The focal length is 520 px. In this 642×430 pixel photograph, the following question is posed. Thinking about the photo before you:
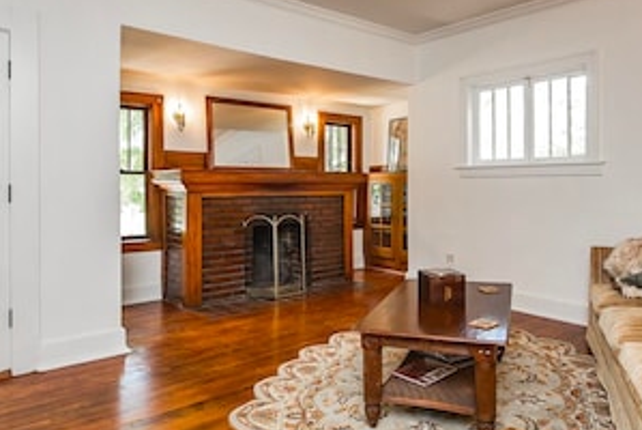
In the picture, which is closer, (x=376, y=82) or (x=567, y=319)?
(x=567, y=319)

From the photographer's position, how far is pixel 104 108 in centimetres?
349

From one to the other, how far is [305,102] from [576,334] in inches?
155

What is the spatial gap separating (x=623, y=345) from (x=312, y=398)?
149 centimetres

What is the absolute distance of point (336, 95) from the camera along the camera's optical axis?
5855 millimetres

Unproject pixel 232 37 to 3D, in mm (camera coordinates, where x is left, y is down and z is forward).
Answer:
(633, -1363, 3984)

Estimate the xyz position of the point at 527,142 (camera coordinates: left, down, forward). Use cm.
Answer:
(-182, -64, 433)

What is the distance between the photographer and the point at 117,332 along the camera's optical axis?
11.8ft

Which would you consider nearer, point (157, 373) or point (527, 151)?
point (157, 373)

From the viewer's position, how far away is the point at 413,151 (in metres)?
5.36

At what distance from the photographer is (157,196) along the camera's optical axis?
212 inches

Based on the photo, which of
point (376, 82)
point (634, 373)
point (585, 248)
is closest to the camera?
point (634, 373)

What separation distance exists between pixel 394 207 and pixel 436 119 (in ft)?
5.53

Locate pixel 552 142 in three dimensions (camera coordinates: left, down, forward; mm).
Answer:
(-1970, -615, 4147)

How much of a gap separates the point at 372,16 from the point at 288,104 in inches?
70.8

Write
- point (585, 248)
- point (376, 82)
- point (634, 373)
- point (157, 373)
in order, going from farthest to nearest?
1. point (376, 82)
2. point (585, 248)
3. point (157, 373)
4. point (634, 373)

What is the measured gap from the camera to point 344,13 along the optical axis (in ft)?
14.9

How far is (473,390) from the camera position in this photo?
7.74ft

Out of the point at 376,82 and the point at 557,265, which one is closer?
the point at 557,265

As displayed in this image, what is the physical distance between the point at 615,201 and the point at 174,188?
3806 millimetres

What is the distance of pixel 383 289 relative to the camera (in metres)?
5.46

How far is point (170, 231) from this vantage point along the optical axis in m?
5.29

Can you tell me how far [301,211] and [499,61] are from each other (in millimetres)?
2509
